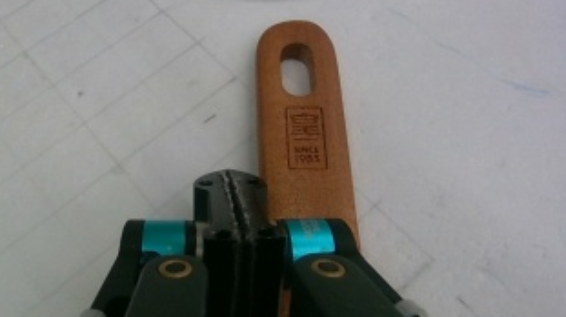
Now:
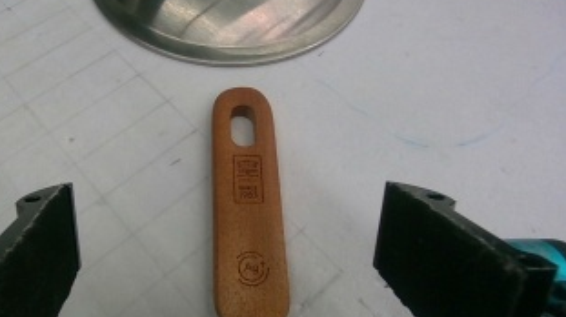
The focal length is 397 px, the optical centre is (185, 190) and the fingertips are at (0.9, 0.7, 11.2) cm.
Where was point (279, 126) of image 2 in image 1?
[343, 70]
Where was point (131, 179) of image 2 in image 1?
[155, 141]
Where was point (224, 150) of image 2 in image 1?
[274, 101]
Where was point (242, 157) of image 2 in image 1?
[298, 110]
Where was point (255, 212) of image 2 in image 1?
[317, 181]
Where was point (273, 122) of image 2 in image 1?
[337, 65]
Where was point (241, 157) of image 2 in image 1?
[295, 110]
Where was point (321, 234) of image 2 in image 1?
[402, 209]
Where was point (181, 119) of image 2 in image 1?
[215, 64]
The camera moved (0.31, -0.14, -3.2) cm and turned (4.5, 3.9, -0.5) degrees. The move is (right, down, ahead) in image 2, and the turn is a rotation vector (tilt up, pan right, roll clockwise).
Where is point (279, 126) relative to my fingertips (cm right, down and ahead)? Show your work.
In image 1: (343, 70)
Lens distortion: small
With the camera's turn undone = (343, 70) rotated by (-4.5, -3.9, 0.5) degrees = (311, 107)
Disparity in x = 311 - 279 = 32 px
Pixels from centre = 311 - 185 = 126 px
Depth = (focal length · move right - pixels from centre · move ahead) / disparity = (397 · 0.31 - 126 · (-3.2)) / 32 = (123.07 - (-403.2)) / 32 = 526.27 / 32 = 16.4 cm
Right of the camera = (x - centre x) · depth / focal length = (279 - 185) · 16.4 / 397 = 3.9 cm
Down from the camera = (y - centre y) · depth / focal length = (126 - 190) · 16.4 / 397 = -2.6 cm
Offset = (right, down, depth) - fingertips = (3.9, -2.6, 16.4) - (0.9, 0.7, 11.2) = (3.0, -3.3, 5.2) cm
Between the fingers? no
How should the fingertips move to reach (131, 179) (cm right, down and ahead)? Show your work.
In image 1: (155, 141)
Lens distortion: small
With the camera's turn undone = (155, 141) rotated by (-4.5, -3.9, 0.5) degrees = (128, 172)
Disparity in y = 172 - 179 = -7 px, too small to triangulate
Estimated depth ≈ 15.5 cm
Right of the camera = (x - centre x) · depth / focal length = (131 - 185) · 15.5 / 397 = -2.1 cm
Down from the camera = (y - centre y) · depth / focal length = (179 - 190) · 15.5 / 397 = -0.4 cm
Offset = (right, down, depth) - fingertips = (-2.1, -0.4, 15.5) - (0.9, 0.7, 11.2) = (-3.0, -1.1, 4.3) cm
Between the fingers? no
